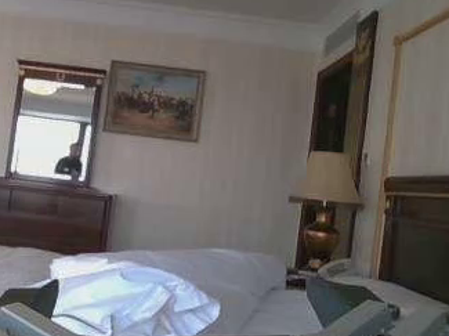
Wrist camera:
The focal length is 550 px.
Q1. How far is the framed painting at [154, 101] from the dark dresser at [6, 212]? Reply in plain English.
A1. Roughly 1.46 m in a straight line.

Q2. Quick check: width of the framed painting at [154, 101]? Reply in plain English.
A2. 0.75 m wide.

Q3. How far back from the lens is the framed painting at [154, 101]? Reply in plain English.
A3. It's roughly 4.45 m from the lens.

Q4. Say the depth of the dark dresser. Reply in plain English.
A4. Around 3.98 m.

